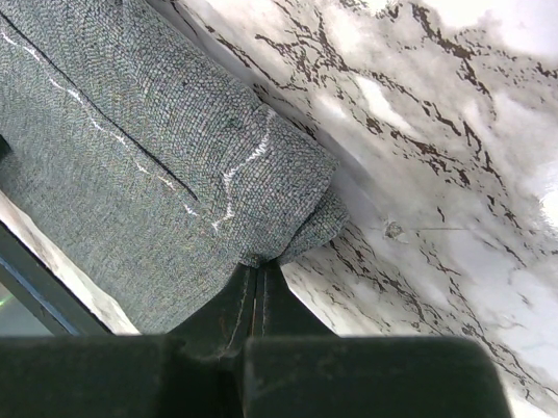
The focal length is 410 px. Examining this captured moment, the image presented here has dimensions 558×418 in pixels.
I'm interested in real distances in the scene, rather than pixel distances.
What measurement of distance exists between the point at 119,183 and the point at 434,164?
0.124 meters

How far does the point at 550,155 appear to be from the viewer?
0.088 meters

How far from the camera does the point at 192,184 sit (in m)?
0.136

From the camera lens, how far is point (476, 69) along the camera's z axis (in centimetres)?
8.6

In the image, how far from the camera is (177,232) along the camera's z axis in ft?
0.538

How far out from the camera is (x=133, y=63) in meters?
0.121

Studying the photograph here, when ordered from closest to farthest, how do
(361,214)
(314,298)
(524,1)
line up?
(524,1), (361,214), (314,298)

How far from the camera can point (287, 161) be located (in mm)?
110

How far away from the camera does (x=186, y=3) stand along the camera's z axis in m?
0.114

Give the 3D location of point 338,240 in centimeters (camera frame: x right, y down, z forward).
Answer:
(2.0, 1.1, 13.5)

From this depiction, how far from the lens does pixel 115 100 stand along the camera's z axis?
13.6 cm

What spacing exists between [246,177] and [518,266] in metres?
0.076

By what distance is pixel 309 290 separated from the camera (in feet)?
0.521

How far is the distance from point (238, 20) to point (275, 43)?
0.012 metres

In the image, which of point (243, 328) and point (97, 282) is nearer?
point (243, 328)

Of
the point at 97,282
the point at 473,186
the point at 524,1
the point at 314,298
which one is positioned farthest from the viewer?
the point at 97,282

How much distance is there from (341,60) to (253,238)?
0.056 m

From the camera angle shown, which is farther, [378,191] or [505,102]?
[378,191]

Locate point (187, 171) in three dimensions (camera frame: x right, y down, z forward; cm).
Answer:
(-2.9, -1.2, 13.1)

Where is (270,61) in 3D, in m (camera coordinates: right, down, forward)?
(-0.002, -0.040, 0.111)

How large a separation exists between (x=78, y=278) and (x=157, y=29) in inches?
9.08

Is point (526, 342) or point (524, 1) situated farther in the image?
point (526, 342)
